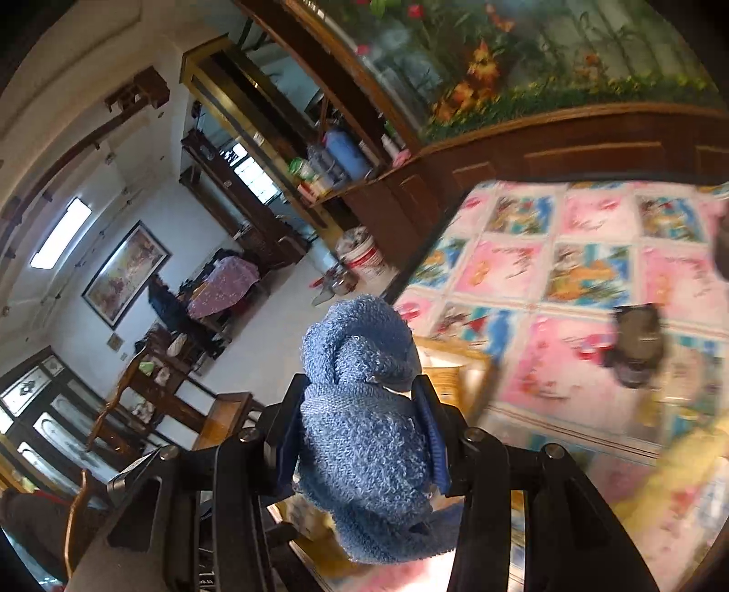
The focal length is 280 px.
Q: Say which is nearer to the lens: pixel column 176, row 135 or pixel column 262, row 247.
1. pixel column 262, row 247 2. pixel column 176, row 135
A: 2
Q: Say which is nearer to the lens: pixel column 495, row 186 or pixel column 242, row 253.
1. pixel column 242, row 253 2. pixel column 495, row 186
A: 2
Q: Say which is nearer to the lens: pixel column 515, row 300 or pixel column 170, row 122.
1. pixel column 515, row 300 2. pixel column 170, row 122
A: 1
